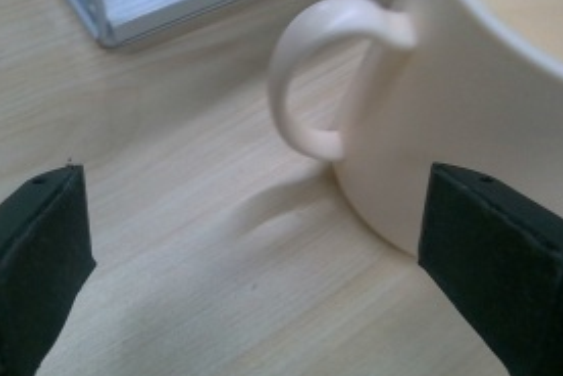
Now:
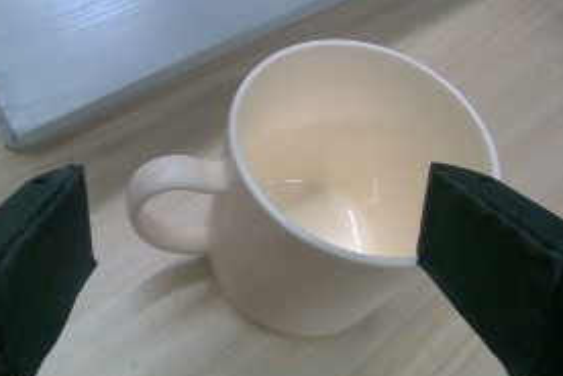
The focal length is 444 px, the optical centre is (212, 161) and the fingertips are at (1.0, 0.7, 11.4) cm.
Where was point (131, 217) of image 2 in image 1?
[272, 99]
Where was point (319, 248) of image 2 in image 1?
out of view
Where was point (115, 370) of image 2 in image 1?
[233, 289]
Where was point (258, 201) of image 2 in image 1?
[490, 31]
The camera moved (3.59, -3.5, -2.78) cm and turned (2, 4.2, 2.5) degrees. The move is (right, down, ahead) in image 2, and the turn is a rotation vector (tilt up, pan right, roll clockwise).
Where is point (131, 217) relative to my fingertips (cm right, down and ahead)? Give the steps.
Same point in image 1: (272, 99)
Lens distortion: small
Corrected for the turn = (272, 99) rotated by (-2, -4.2, -2.5) degrees = (237, 113)
Parallax in x = 237 - 131 = 106 px
Pixels from centre = 237 - 212 = 25 px
Depth = (focal length * move right - pixels from centre * move ahead) / parallax = (444 * 3.59 - 25 * (-2.78)) / 106 = (1593.96 - (-69.5)) / 106 = 1663.46 / 106 = 15.7 cm
Right of the camera = (x - centre x) * depth / focal length = (131 - 212) * 15.7 / 444 = -2.9 cm
Down from the camera = (y - centre y) * depth / focal length = (217 - 161) * 15.7 / 444 = 2.0 cm
From the fingertips = (right, down, depth) - fingertips = (-2.9, 2.0, 15.7) - (1.0, 0.7, 11.4) = (-3.9, 1.3, 4.3) cm
Between the fingers? no
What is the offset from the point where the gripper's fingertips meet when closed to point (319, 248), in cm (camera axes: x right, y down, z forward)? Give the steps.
Same point in image 1: out of view, so can't triangulate
Depth by eye: about 11.5 cm
Right of the camera = (x - centre x) * depth / focal length = (319 - 212) * 11.5 / 444 = 2.8 cm
Down from the camera = (y - centre y) * depth / focal length = (248 - 161) * 11.5 / 444 = 2.3 cm
From the fingertips = (right, down, depth) - fingertips = (2.8, 2.3, 11.5) - (1.0, 0.7, 11.4) = (1.8, 1.6, 0.1) cm
Between the fingers? maybe
